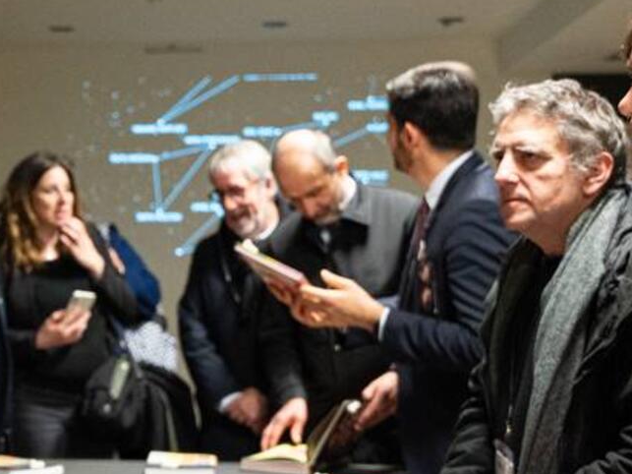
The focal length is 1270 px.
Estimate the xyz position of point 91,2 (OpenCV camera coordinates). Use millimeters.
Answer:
(-1165, -1222, 6562)

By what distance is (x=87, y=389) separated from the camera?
369cm

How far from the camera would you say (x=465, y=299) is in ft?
8.95

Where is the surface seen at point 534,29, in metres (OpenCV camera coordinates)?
(1.15, -1.12, 7.27)

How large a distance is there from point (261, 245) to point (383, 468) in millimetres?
902

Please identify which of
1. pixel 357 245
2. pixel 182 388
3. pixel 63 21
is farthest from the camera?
pixel 63 21

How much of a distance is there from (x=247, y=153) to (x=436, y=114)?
1.01 metres

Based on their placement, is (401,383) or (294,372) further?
(294,372)

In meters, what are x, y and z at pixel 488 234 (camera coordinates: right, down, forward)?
(0.35, 0.00, 2.78)

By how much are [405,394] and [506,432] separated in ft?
2.23

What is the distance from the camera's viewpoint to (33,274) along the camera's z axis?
385 centimetres

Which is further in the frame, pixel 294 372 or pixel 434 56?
pixel 434 56

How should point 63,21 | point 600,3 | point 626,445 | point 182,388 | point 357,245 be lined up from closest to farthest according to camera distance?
1. point 626,445
2. point 357,245
3. point 182,388
4. point 600,3
5. point 63,21

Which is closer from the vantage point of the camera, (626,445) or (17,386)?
(626,445)

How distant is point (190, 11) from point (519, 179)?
495 cm

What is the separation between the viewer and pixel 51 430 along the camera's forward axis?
3.67m

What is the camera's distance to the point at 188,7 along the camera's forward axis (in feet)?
22.2

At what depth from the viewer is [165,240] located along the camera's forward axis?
26.5 ft

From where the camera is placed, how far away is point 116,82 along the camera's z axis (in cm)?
812

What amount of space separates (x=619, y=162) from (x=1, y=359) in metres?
1.96

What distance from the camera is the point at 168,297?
26.4 ft

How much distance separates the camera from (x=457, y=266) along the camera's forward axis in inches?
109

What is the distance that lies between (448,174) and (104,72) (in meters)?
5.49
